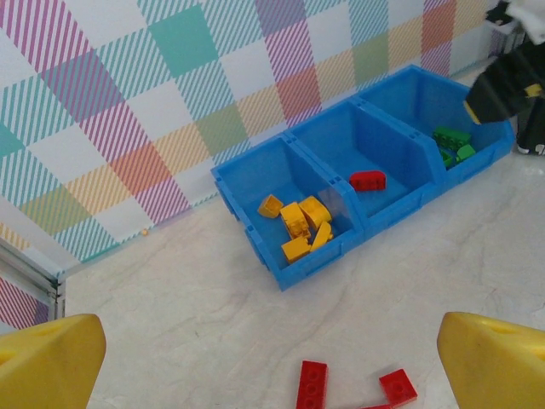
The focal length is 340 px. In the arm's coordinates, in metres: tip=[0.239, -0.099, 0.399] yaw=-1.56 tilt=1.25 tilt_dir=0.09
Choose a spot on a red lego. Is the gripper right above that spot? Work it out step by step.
Red lego: pixel (312, 383)
Where the gripper would land: below the image
Offset right in the image ≈ -0.032 m
Offset up in the image ≈ 0.097 m
Image right, in the arm's axes = (cos(yaw), sin(yaw)) = (cos(-1.56), sin(-1.56)) = (0.011, -1.000)
Image up, in the arm's axes = (-sin(yaw), cos(yaw)) = (1.000, 0.011)
Move = offset right × image right + offset up × image up = -0.032 × (0.011, -1.000) + 0.097 × (1.000, 0.011) = (0.097, 0.033) m
Target = tip + move = (0.239, -0.099) + (0.097, 0.033) = (0.336, -0.066) m
Distance to move = √(0.097² + 0.033²) = 0.102 m
Lined up (within 0.02 m)? 0.102 ≥ 0.02, so no
